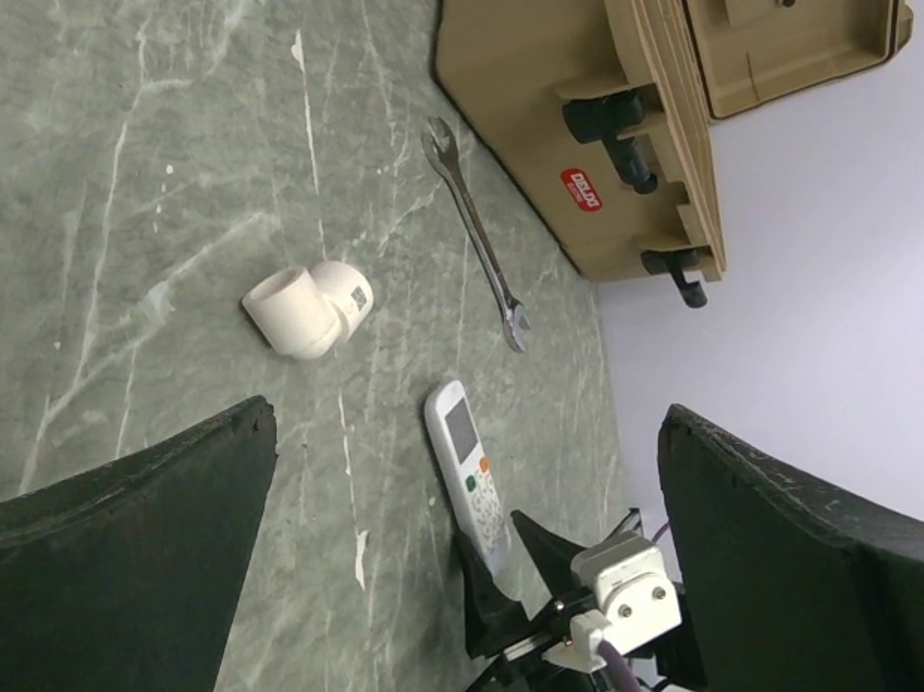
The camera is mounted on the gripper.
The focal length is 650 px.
how far forward along the approach axis is the white remote control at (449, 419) relative to the finger tips
I need it in mm. Answer in JSON.
Answer:
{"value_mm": 151}
how far forward along the approach axis is the long silver wrench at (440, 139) relative to the finger tips
I need it in mm. Answer in JSON.
Answer:
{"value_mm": 373}
does the tool need to go right to center on the white remote control
Answer in JSON.
Answer:
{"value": false}
What lateral correction lines the TCP up with the long silver wrench, in mm? Answer in JSON. Positive means left.
Answer:
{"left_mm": 40}
